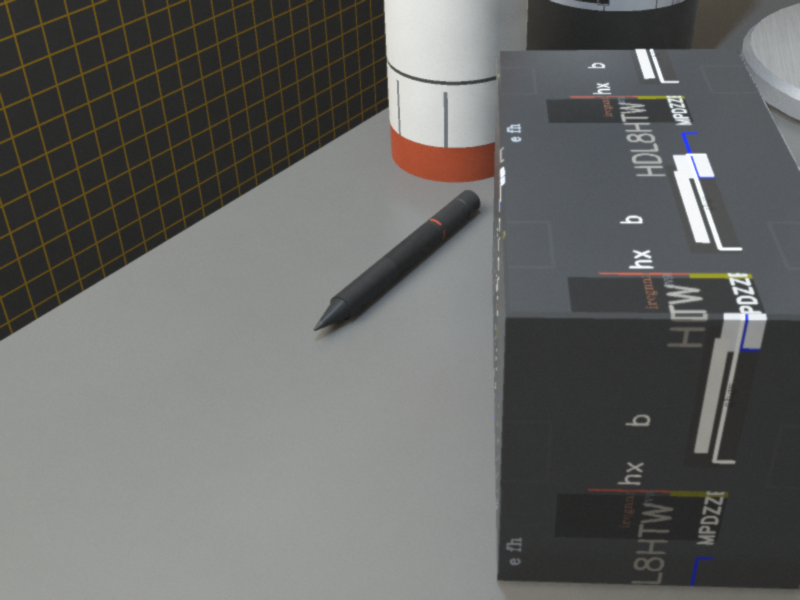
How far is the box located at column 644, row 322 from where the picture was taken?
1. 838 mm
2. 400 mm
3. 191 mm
3.
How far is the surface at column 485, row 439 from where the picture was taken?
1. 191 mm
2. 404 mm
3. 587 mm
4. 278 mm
4.
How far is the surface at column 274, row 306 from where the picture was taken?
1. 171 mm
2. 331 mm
2.
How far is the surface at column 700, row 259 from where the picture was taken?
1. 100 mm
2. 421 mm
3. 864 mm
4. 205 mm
4.
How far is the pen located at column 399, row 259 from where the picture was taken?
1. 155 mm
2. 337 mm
2.
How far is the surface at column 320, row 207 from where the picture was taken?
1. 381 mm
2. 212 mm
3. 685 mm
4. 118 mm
1.
